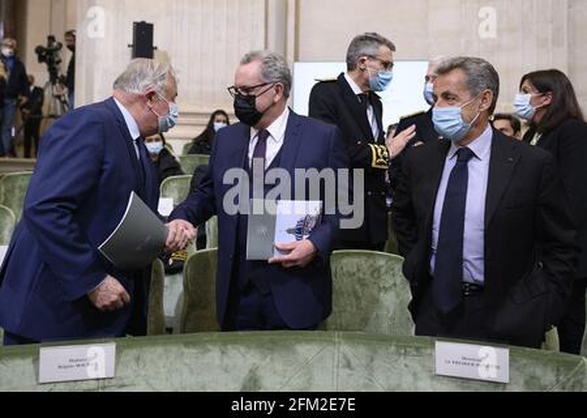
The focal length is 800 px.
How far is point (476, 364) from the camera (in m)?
1.515
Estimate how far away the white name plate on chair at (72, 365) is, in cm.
147.9
